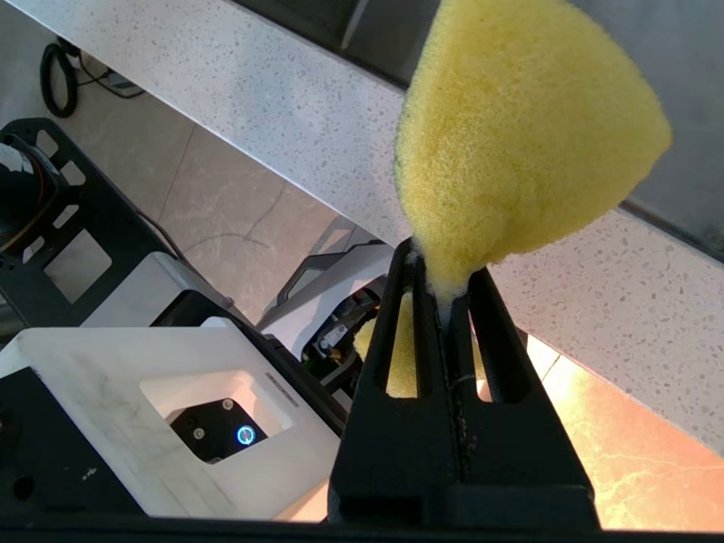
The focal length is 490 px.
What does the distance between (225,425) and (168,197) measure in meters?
1.301

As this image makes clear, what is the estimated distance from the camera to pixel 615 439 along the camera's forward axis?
3.591 ft

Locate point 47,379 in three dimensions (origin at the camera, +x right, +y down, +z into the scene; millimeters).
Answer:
(-135, 46, 215)

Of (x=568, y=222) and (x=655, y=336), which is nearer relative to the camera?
(x=568, y=222)

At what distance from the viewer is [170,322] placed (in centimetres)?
45.3

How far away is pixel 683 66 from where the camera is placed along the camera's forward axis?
45.9 centimetres

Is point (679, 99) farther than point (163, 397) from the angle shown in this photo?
Yes

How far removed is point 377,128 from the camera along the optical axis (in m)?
0.356

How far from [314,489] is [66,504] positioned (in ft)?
0.539

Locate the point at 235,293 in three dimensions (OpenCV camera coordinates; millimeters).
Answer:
(-383, 67, 1508)

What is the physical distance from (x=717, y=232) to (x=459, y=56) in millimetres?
467

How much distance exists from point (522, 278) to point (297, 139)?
20.3 centimetres

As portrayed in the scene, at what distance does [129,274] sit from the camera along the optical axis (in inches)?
18.45

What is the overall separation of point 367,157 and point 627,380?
0.775 feet

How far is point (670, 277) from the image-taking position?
0.947 feet

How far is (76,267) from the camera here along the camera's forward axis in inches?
19.57

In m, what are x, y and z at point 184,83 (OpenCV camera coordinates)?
(-0.152, -0.162, 0.425)

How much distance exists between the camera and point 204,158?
152.3 centimetres

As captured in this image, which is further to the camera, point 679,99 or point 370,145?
point 679,99

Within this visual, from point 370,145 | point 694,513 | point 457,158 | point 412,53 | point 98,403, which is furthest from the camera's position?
point 694,513

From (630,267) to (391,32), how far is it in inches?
16.06

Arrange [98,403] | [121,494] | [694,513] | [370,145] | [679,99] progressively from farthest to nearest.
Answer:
[694,513] > [679,99] > [370,145] > [98,403] > [121,494]

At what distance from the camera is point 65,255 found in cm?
50.3
